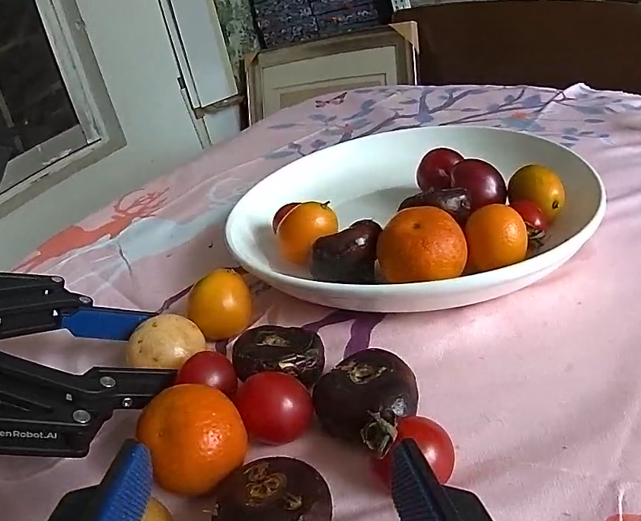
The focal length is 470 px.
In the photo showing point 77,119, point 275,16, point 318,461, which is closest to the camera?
point 318,461

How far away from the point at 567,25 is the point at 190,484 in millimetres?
1317

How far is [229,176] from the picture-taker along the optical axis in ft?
1.703

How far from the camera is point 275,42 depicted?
166.0 cm

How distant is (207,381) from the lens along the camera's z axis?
191 mm

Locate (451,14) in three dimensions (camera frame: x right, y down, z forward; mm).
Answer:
(387, -719, 1193)

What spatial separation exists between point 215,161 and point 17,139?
40.51 inches

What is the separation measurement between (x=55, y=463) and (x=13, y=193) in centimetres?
126.7

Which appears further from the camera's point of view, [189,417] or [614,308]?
[614,308]

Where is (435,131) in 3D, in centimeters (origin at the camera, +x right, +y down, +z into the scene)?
(10.4, -11.8, 40.7)

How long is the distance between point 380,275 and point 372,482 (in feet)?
0.413

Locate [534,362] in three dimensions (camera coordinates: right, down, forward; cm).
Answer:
(9.9, 4.3, 19.6)

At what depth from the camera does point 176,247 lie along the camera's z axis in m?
0.391

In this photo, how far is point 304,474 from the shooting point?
14.7 cm

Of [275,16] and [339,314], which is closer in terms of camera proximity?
[339,314]

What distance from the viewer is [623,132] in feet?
1.435

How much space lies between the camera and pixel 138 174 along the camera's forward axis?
1433mm

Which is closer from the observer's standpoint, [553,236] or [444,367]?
[444,367]

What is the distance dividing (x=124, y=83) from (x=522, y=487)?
1538mm

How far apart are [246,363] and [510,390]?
0.386 ft

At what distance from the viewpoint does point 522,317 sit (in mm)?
223

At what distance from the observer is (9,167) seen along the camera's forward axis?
1.165 meters

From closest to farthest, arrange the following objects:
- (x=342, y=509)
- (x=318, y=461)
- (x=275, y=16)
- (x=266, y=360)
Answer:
(x=342, y=509), (x=318, y=461), (x=266, y=360), (x=275, y=16)
